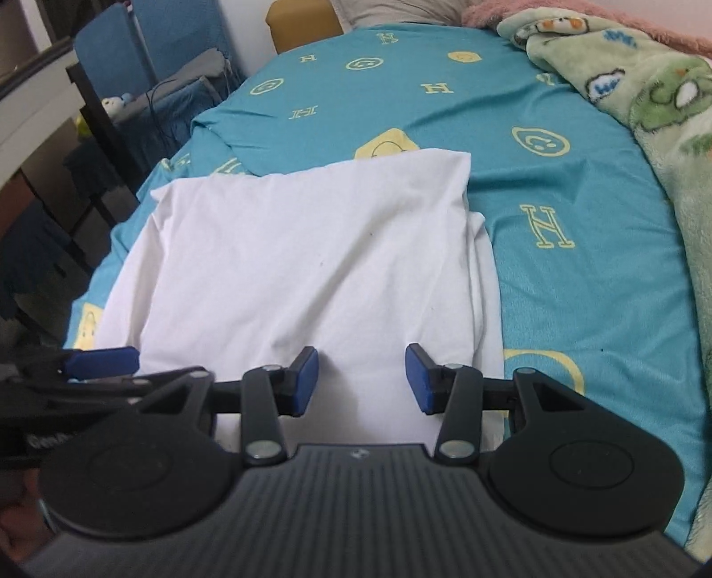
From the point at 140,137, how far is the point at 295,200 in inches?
40.09

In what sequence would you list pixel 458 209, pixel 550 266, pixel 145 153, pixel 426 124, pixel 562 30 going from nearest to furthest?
1. pixel 458 209
2. pixel 550 266
3. pixel 426 124
4. pixel 562 30
5. pixel 145 153

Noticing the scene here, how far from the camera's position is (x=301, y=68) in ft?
2.02

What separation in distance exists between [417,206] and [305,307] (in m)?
0.09

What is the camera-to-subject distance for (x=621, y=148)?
28.6 cm

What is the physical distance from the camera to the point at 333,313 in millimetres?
161

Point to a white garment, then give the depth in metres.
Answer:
[307, 262], 0.180 metres

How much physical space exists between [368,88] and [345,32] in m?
0.53

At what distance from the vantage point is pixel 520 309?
7.58 inches

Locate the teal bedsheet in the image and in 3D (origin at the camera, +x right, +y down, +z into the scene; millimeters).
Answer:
(578, 289), at (156, 9, 203)

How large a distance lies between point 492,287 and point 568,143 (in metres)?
0.27

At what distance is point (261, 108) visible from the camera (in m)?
0.49

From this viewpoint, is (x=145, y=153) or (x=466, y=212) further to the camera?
(x=145, y=153)

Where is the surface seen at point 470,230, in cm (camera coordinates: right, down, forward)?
(6.2, -2.7, 18.2)

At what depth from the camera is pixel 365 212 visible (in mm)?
188

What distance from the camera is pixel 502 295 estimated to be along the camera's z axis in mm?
199

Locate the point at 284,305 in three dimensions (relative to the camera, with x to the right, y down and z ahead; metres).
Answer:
(-0.040, 0.015, 0.167)

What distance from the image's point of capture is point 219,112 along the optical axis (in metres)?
0.52

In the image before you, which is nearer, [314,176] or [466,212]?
[466,212]
